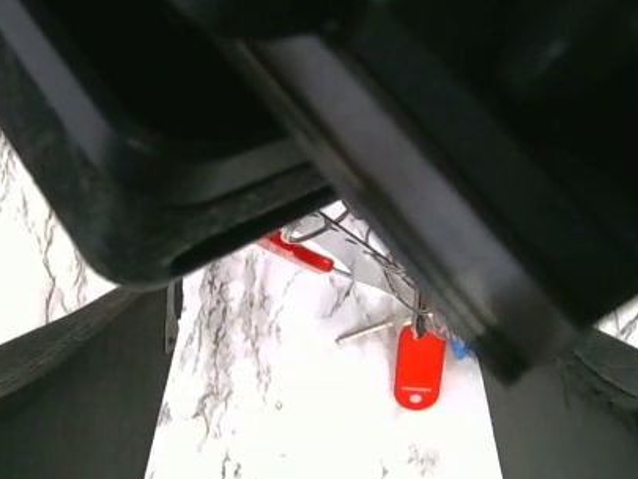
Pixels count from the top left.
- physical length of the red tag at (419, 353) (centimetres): 3.6
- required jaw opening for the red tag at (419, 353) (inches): 0.9
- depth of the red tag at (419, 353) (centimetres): 29.4
